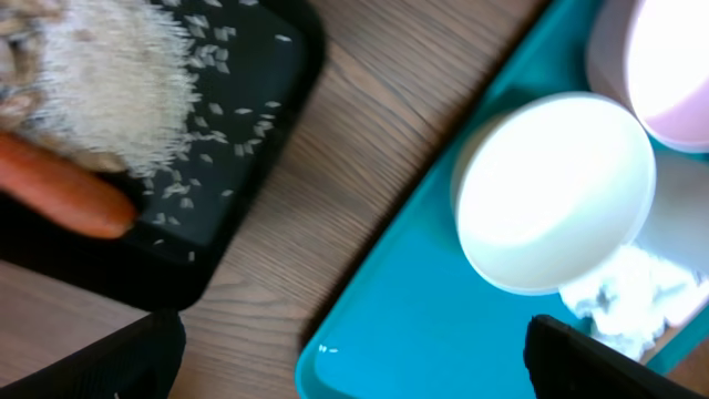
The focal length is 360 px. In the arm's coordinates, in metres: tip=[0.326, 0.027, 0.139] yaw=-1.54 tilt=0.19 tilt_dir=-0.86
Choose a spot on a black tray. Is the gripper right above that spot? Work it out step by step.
Black tray: pixel (151, 276)
Where the gripper would land: (320, 177)
Error right in the image ≈ -0.109 m
Error up in the image ≈ -0.056 m
Image right, in the arm's axes = (cos(yaw), sin(yaw)) = (cos(-1.54), sin(-1.54)) = (0.031, -1.000)
Image up, in the arm's axes = (-sin(yaw), cos(yaw)) = (1.000, 0.031)
Move = error right · image right + error up · image up = -0.109 · (0.031, -1.000) + (-0.056) · (1.000, 0.031) = (-0.059, 0.107) m
Target = tip + move = (0.326, 0.027) + (-0.059, 0.107) = (0.267, 0.134) m
Distance to move = √((-0.059)² + 0.107²) = 0.122 m
Lined up (within 0.02 m)? 0.122 ≥ 0.02, so no
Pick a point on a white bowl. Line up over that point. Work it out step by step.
White bowl: pixel (555, 173)
Where the gripper would land: (320, 177)
Error right in the image ≈ 0.158 m
Error up in the image ≈ 0.002 m
Image right, in the arm's axes = (cos(yaw), sin(yaw)) = (cos(-1.54), sin(-1.54)) = (0.031, -1.000)
Image up, in the arm's axes = (-sin(yaw), cos(yaw)) = (1.000, 0.031)
Move = error right · image right + error up · image up = 0.158 · (0.031, -1.000) + 0.002 · (1.000, 0.031) = (0.007, -0.158) m
Target = tip + move = (0.326, 0.027) + (0.007, -0.158) = (0.333, -0.131) m
Distance to move = √(0.007² + (-0.158)²) = 0.158 m
Lined up before the move (within 0.02 m)? 0.158 ≥ 0.02, so no
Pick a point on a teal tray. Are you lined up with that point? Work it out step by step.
Teal tray: pixel (419, 336)
Where the gripper would land: (320, 177)
Error right in the image ≈ 0.075 m
Error up in the image ≈ -0.132 m
Image right, in the arm's axes = (cos(yaw), sin(yaw)) = (cos(-1.54), sin(-1.54)) = (0.031, -1.000)
Image up, in the arm's axes = (-sin(yaw), cos(yaw)) = (1.000, 0.031)
Move = error right · image right + error up · image up = 0.075 · (0.031, -1.000) + (-0.132) · (1.000, 0.031) = (-0.130, -0.079) m
Target = tip + move = (0.326, 0.027) + (-0.130, -0.079) = (0.196, -0.052) m
Distance to move = √((-0.130)² + (-0.079)²) = 0.152 m
Lined up (within 0.02 m)? 0.152 ≥ 0.02, so no
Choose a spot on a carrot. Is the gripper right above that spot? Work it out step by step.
Carrot: pixel (45, 182)
Where the gripper would land: (320, 177)
Error right in the image ≈ -0.147 m
Error up in the image ≈ 0.010 m
Image right, in the arm's axes = (cos(yaw), sin(yaw)) = (cos(-1.54), sin(-1.54)) = (0.031, -1.000)
Image up, in the arm's axes = (-sin(yaw), cos(yaw)) = (1.000, 0.031)
Move = error right · image right + error up · image up = -0.147 · (0.031, -1.000) + 0.010 · (1.000, 0.031) = (0.005, 0.147) m
Target = tip + move = (0.326, 0.027) + (0.005, 0.147) = (0.331, 0.174) m
Distance to move = √(0.005² + 0.147²) = 0.147 m
Lined up (within 0.02 m)? 0.147 ≥ 0.02, so no
